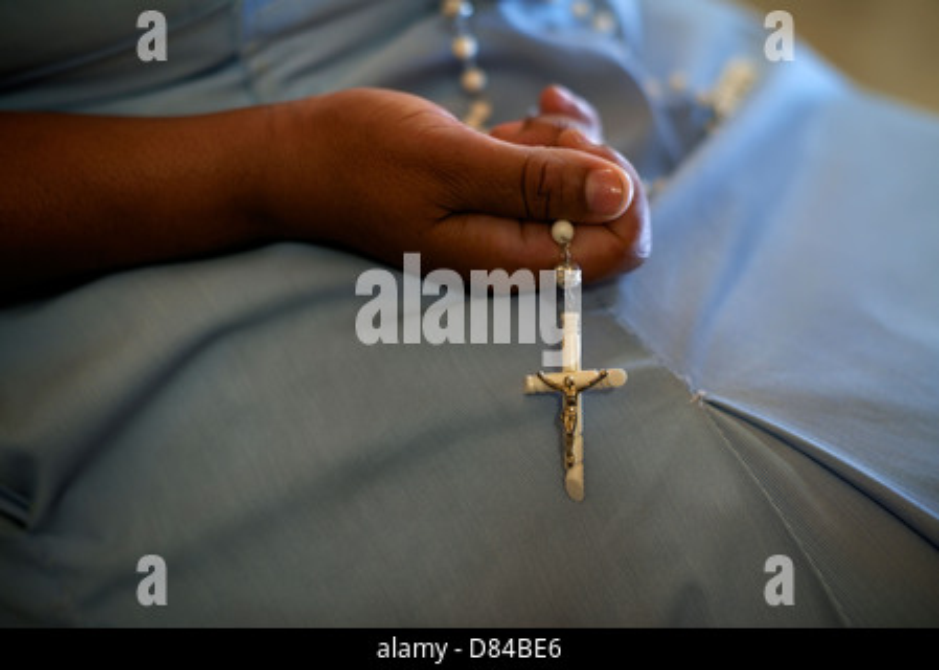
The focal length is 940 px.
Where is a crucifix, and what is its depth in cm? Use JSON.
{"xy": [571, 365], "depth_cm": 26.3}
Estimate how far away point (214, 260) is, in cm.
28.4
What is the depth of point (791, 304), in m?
0.307
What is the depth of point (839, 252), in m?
0.328
